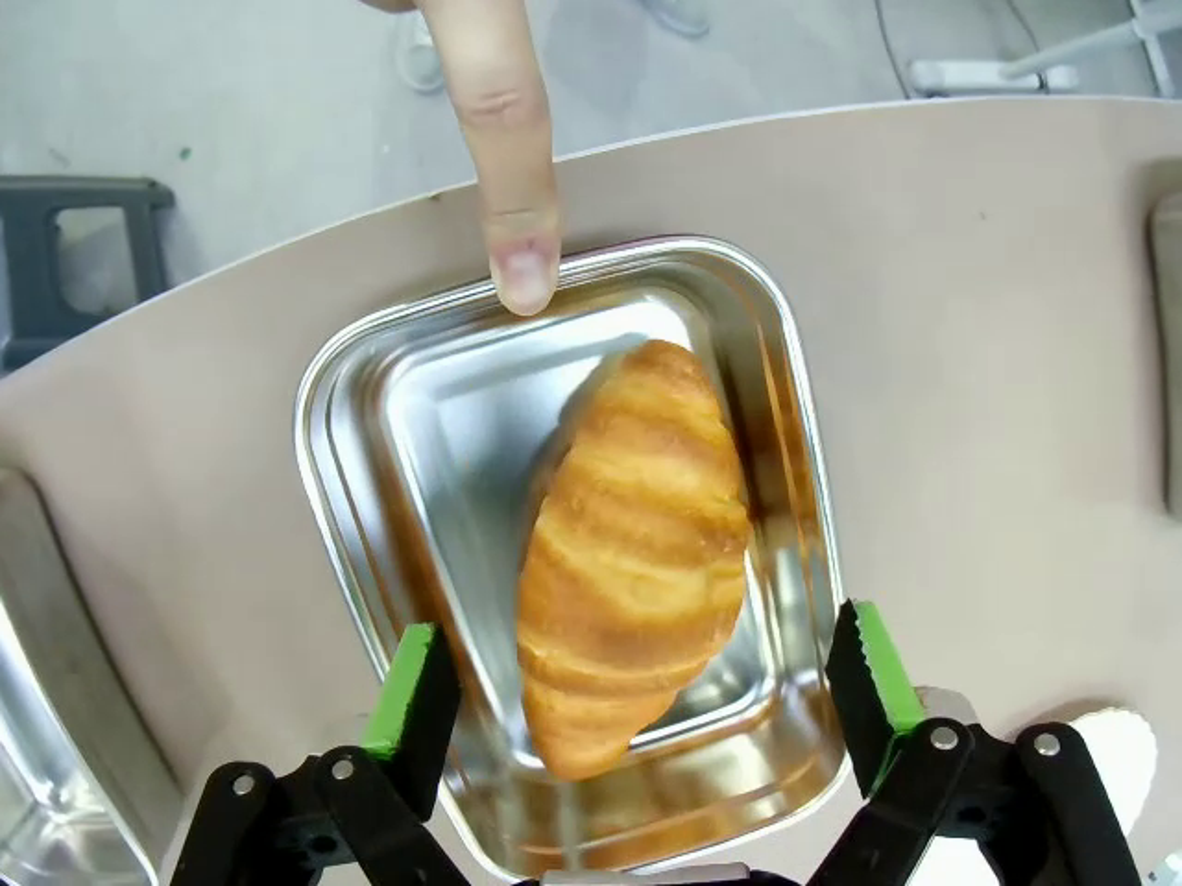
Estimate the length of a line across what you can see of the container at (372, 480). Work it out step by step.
Real size ≈ 13.0 cm
Edge pixels: (356, 630), (832, 508)
Apparent size = √((832 - 356)² + (630 - 508)²) = 491 px
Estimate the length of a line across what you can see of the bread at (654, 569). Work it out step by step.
Real size ≈ 6.5 cm
Edge pixels: (529, 541), (745, 590)
Apparent size = √((745 - 529)² + (590 - 541)²) = 221 px
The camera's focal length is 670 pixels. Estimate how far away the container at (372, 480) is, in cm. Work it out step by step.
Distance from the camera = focal length · real size / apparent size = 670 · 13.0 / 491 = 17.7 cm
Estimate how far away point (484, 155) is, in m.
0.127
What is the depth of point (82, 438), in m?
0.196
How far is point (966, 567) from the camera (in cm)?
24.3
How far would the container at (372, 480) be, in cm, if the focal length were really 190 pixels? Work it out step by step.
Distance from the camera = focal length · real size / apparent size = 190 · 13.0 / 491 = 5.0 cm
